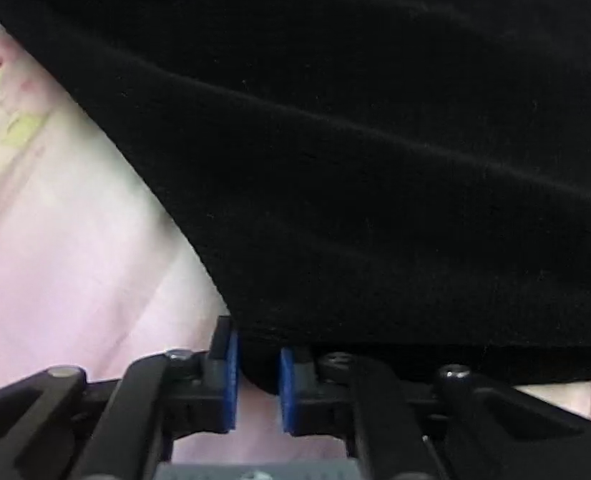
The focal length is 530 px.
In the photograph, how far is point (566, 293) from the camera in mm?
149

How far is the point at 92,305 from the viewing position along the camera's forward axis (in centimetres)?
19.0

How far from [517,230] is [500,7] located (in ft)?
0.398

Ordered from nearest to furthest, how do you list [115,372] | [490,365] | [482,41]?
[490,365]
[115,372]
[482,41]

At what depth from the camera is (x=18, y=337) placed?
0.602 ft

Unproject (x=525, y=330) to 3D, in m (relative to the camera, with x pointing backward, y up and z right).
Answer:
(-0.144, -0.027, 0.067)

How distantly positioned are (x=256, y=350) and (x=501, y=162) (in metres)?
0.113

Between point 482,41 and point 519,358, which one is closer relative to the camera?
point 519,358

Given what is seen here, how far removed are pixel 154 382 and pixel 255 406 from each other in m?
0.063

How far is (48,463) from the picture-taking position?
0.220 ft

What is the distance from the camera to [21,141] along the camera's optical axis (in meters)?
0.220

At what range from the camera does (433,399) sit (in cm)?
9.1

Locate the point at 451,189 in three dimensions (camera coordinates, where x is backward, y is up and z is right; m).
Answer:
(-0.158, 0.015, 0.047)

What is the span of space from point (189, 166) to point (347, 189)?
0.172 feet

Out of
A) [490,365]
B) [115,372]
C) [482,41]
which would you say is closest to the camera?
[490,365]

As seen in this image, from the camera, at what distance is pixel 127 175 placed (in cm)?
21.6

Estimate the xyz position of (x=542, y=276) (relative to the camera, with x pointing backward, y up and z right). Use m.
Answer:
(-0.153, -0.012, 0.076)

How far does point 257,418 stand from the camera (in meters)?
0.146

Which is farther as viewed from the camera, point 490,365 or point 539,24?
point 539,24

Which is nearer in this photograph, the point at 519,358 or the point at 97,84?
the point at 519,358

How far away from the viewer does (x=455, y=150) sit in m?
0.189

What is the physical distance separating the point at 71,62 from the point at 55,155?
44 mm

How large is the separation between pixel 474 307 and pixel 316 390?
6.6 centimetres
